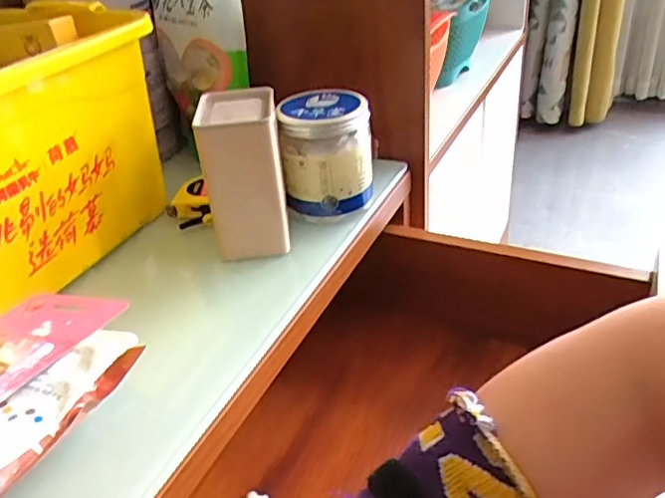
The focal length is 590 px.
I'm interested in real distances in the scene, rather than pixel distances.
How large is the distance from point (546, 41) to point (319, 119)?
3.444ft

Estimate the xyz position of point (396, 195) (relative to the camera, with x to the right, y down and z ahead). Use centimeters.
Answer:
(6.6, -5.5, 60.6)

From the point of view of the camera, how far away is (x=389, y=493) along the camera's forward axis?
0.282 metres

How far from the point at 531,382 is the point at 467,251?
13.00 inches

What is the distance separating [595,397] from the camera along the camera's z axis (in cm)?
25.8

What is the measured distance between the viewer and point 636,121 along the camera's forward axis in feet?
5.259

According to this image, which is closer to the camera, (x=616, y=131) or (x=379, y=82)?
(x=379, y=82)

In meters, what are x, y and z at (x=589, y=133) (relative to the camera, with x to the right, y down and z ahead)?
(0.684, -0.306, 1.562)

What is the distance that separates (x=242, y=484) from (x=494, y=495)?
0.309 meters

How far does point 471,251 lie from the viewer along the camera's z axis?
59.4cm

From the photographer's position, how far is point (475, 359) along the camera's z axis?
0.654m

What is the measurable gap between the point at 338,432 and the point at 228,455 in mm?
111

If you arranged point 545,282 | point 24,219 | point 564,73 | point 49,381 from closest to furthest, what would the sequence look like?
point 49,381, point 24,219, point 545,282, point 564,73

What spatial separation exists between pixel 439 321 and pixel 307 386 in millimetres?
173

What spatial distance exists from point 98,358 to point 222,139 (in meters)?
0.193

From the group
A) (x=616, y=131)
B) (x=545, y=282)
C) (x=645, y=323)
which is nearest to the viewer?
(x=645, y=323)

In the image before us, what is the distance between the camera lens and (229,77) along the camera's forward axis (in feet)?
1.998

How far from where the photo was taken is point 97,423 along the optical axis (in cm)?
36.4

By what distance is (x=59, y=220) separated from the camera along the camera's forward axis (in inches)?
18.13

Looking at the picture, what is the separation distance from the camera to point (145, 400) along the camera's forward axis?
1.310 feet

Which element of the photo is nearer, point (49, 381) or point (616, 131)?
point (49, 381)

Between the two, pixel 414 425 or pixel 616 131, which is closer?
pixel 414 425

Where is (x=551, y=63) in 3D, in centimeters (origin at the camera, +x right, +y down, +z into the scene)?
(52.7, -44.8, 141.9)
